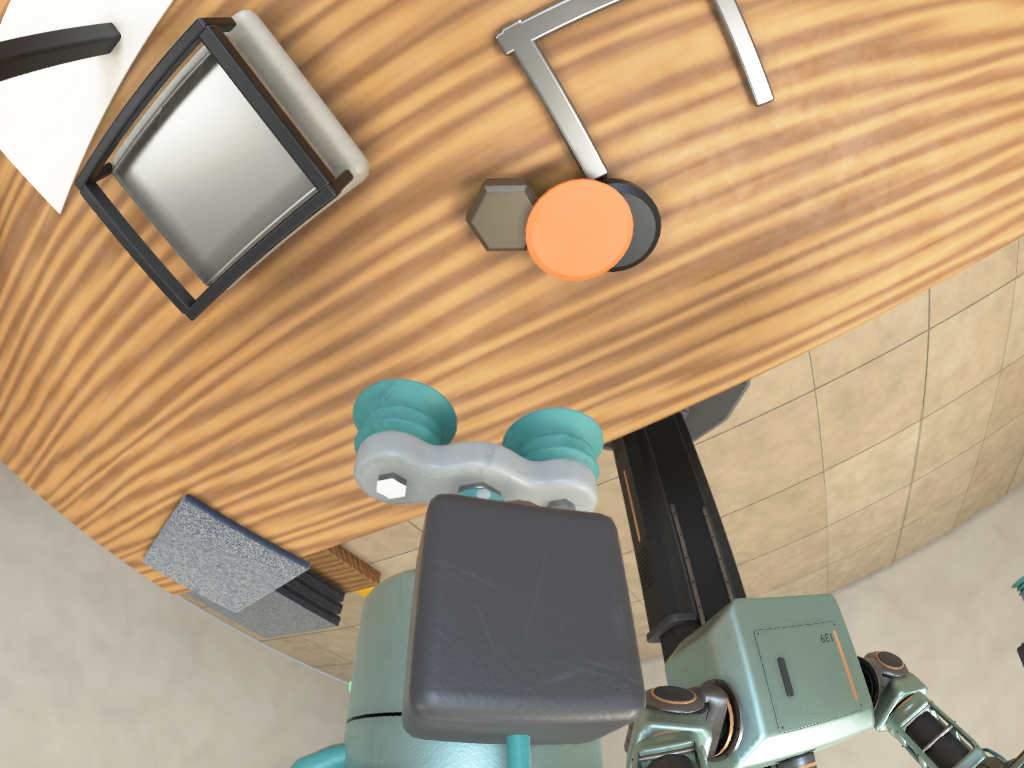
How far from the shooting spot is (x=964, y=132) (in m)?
0.386

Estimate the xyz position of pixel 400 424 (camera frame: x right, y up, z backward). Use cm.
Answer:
(-3.0, -1.1, -13.1)

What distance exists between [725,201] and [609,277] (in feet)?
0.523

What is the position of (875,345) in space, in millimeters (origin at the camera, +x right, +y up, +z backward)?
(1416, 150, -1552)

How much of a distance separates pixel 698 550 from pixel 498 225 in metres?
0.842

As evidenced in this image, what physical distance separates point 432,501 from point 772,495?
244.5 centimetres

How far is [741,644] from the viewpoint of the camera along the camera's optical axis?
60.4cm

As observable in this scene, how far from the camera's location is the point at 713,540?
1005 millimetres

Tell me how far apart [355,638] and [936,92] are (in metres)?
3.841

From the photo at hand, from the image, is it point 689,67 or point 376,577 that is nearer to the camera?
point 689,67

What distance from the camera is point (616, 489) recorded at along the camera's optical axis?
2.006 meters

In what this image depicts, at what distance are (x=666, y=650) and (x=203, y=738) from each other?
142.21 inches

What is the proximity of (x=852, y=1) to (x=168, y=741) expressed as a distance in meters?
4.365

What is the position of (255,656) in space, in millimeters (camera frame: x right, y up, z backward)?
(-2099, -2230, -3221)

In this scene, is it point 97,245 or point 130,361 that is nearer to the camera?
point 97,245

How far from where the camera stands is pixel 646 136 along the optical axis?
17.29 inches

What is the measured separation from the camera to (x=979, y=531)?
2457 mm

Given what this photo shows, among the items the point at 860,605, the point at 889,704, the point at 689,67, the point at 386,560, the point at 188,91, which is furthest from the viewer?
the point at 860,605

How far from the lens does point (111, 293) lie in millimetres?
520

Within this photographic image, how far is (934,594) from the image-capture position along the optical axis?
7.993 feet

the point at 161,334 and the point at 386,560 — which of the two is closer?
the point at 161,334

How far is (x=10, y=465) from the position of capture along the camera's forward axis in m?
0.771

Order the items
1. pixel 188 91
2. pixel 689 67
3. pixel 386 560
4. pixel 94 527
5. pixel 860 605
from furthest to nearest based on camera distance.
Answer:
pixel 860 605 > pixel 386 560 > pixel 94 527 > pixel 689 67 > pixel 188 91
